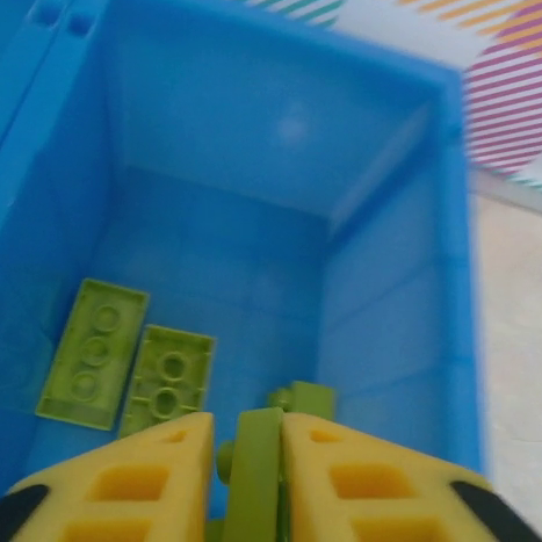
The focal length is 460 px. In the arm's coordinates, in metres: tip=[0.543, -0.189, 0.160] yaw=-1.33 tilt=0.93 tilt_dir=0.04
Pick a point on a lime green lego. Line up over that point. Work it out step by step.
Lime green lego: at (262, 472)
Spot straight below the gripper: (248, 437)
Offset right in the picture ≈ 0.000 m
Offset up in the picture ≈ -0.006 m
Picture right, in the arm's axes = (cos(yaw), sin(yaw)) = (cos(-1.33), sin(-1.33)) = (0.238, -0.971)
Picture up, in the arm's axes = (-sin(yaw), cos(yaw)) = (0.971, 0.238)
Move = offset right * picture right + offset up * picture up = 0.000 * (0.238, -0.971) + (-0.006) * (0.971, 0.238) = (-0.006, -0.001) m
New position = tip + move = (0.543, -0.189) + (-0.006, -0.001) = (0.537, -0.190) m
Length of the move = sqrt((-0.006)^2 + (-0.001)^2) = 0.006 m
Lined up already (within 0.02 m)? 0.006 < 0.02, so yes
